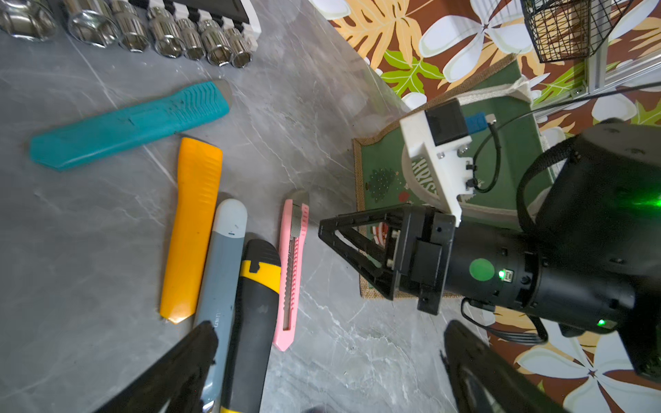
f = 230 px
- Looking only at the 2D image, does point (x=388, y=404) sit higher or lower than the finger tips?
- Lower
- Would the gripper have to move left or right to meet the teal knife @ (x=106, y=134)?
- Left
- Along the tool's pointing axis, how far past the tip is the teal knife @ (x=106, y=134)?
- 10.7 cm
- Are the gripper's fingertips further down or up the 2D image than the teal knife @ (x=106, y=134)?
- Down
